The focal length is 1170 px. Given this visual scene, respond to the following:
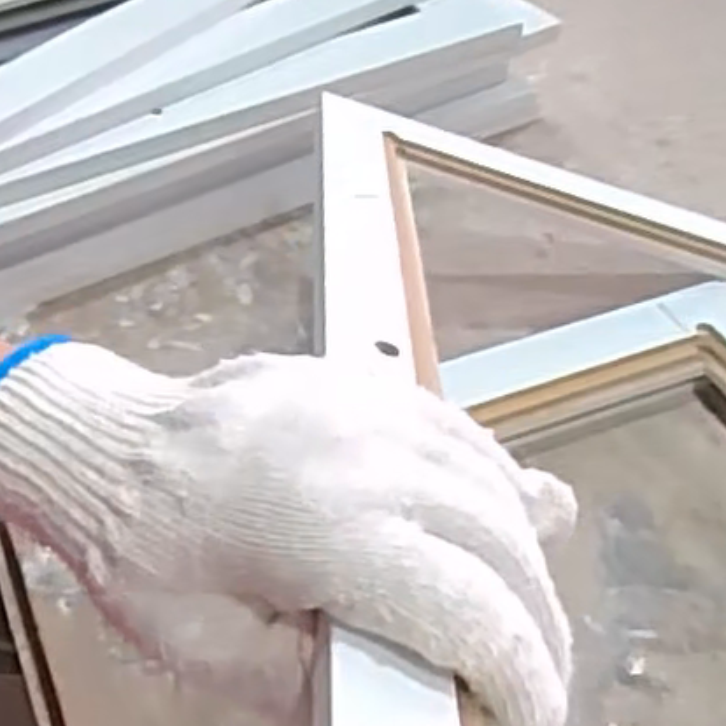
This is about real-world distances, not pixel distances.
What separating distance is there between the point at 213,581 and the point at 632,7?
2.191ft

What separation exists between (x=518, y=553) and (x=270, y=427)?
62mm

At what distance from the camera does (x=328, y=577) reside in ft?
0.824

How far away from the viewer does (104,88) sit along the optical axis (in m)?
0.554

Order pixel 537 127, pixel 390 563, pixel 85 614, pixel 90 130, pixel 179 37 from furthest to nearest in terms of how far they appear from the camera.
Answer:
pixel 537 127 → pixel 179 37 → pixel 90 130 → pixel 85 614 → pixel 390 563

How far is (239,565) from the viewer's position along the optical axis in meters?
0.255

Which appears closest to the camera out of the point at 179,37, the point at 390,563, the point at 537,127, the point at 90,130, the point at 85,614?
the point at 390,563

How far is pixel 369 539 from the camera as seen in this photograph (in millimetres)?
255

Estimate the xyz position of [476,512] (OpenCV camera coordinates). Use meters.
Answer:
(0.025, 0.033, 0.269)

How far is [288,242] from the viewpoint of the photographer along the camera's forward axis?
60.8 centimetres

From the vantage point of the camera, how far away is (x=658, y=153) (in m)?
0.665

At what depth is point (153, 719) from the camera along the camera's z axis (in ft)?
1.344

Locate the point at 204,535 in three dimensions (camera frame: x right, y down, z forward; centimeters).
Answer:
(-3.5, 3.7, 25.5)

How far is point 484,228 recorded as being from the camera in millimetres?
619

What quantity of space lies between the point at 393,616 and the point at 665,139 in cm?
48.9

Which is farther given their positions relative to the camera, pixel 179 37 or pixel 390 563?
pixel 179 37

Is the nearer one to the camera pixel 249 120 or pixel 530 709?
pixel 530 709

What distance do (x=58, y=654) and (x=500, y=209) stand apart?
0.329 m

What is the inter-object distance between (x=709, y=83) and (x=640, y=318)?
10.73 inches

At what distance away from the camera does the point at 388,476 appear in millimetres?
264

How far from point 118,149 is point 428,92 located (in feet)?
0.604

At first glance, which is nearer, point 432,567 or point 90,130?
point 432,567

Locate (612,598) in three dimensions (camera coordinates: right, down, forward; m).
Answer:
(0.091, 0.086, 0.452)
